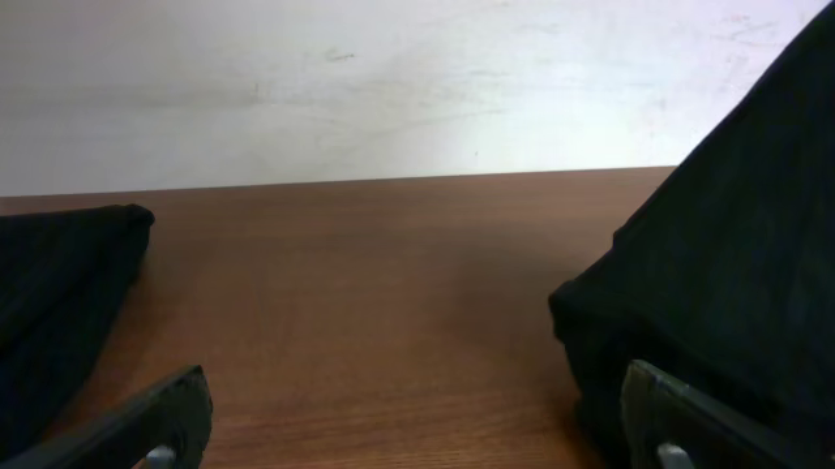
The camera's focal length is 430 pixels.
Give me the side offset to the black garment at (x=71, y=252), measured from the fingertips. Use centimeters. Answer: From here, 27.0cm left.
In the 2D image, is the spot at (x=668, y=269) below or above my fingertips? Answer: In the 2D image, the spot at (x=668, y=269) is above the fingertips.
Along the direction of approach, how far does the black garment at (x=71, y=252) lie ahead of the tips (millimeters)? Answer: 216mm ahead.
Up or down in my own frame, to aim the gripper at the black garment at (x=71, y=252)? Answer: It's down.
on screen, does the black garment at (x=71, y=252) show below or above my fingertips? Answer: The black garment at (x=71, y=252) appears above the fingertips in the photo.
